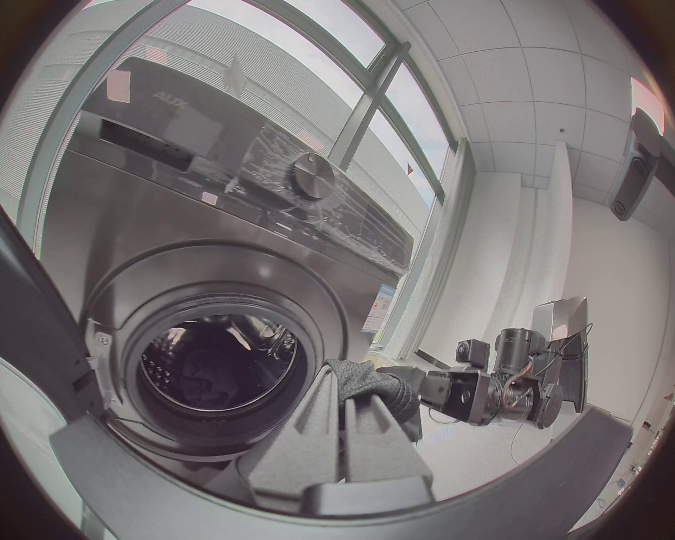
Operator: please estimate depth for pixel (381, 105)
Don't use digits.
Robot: One hundred nine centimetres.
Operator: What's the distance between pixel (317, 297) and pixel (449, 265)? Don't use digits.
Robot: Two hundred thirty centimetres.
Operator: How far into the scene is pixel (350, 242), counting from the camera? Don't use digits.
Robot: Twenty-seven centimetres.
